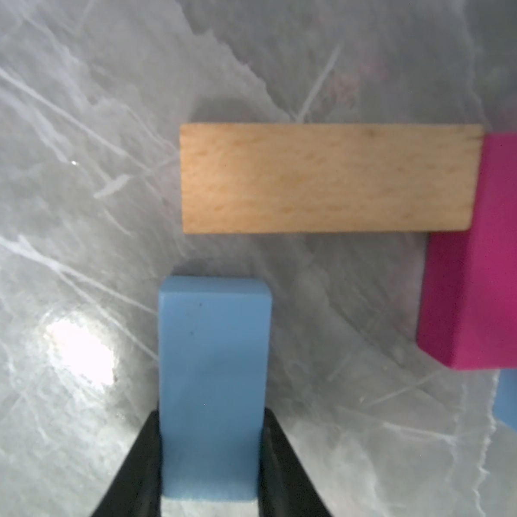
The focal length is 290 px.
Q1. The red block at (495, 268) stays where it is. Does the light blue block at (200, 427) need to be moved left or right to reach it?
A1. right

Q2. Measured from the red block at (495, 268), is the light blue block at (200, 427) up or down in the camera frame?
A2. down

